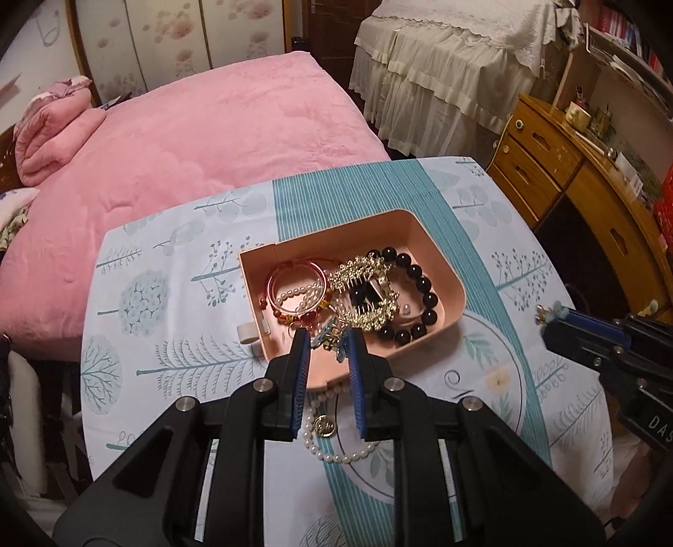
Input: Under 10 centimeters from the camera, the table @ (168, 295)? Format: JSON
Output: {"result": false}
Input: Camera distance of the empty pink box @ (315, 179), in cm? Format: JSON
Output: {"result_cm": null}
